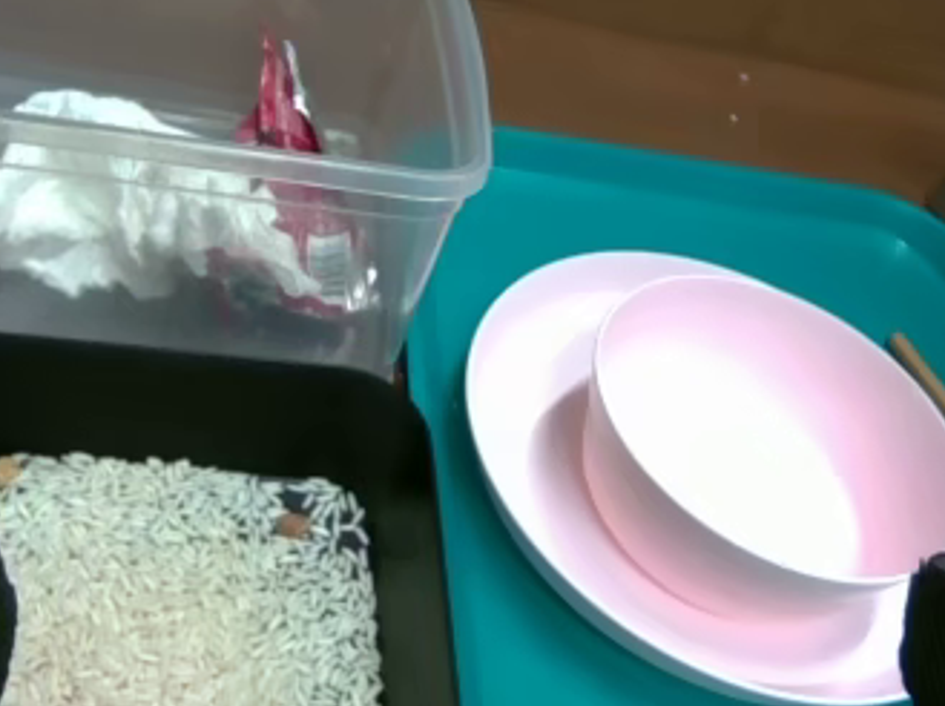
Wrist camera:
Query: How far forward of the tool tip is the plate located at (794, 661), along the tool axis in inches?
Result: 4.8
Query: Should the hand be moved left or right to match up with the plate?
Result: right
Query: In the end effector's frame, what's the up/down move from the current aim to the plate in inches? Use signs: + is down.
Result: 6.0
